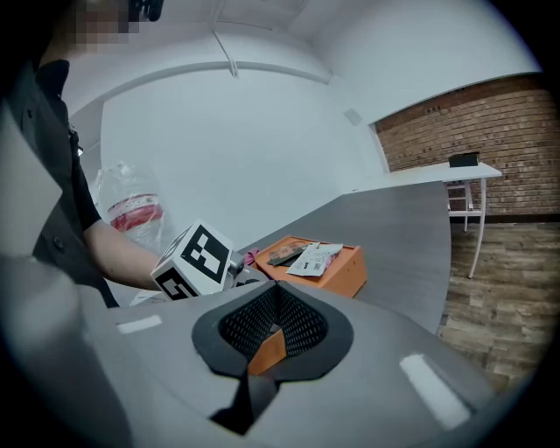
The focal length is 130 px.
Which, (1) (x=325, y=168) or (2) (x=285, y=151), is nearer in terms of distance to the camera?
(2) (x=285, y=151)

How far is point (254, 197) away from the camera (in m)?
0.740

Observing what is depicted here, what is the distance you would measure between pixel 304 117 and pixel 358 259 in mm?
1130

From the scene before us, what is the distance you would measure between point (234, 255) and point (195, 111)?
0.899 m

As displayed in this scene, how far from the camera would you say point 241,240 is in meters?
0.708

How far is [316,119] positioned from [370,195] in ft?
2.593

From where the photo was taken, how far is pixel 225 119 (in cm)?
65.3

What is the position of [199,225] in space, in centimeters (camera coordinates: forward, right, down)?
(12.7, -8.6, 0.9)

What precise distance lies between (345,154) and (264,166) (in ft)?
2.754

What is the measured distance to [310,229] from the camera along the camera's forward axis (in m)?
0.610

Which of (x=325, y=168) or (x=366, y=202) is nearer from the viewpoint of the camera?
(x=366, y=202)

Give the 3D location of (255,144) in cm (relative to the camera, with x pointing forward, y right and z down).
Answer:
(73.9, -15.5, -43.8)

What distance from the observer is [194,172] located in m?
0.596

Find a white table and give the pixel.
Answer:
[455, 171]

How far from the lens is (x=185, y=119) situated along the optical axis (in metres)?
0.549

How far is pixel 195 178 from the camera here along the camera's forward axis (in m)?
0.599

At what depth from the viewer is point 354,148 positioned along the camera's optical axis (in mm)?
1201

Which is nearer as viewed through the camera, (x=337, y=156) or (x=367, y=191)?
(x=367, y=191)
